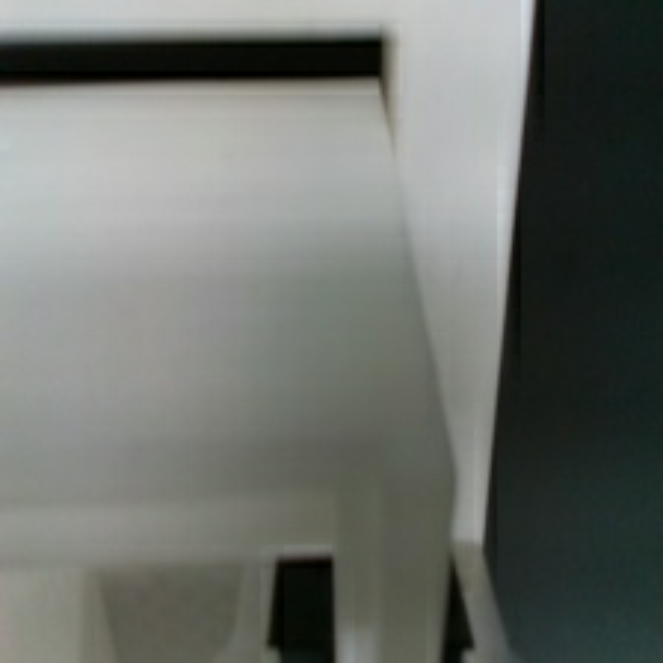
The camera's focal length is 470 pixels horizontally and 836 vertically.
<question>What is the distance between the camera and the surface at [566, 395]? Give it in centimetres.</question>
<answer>12.6 centimetres</answer>
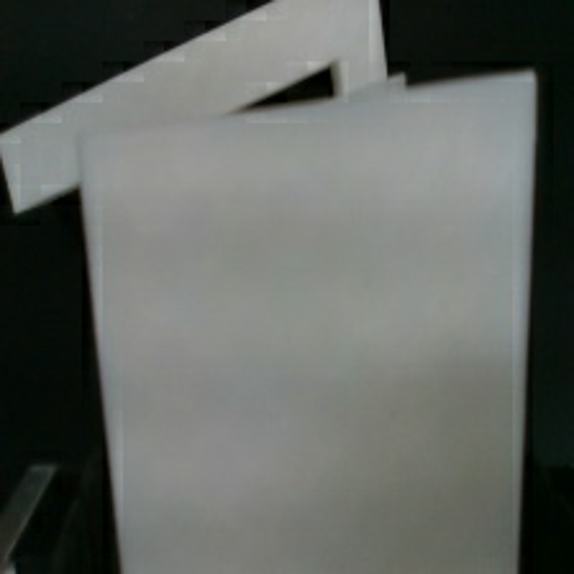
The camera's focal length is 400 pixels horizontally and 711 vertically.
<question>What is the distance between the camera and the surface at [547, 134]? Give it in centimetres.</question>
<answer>21.5 centimetres</answer>
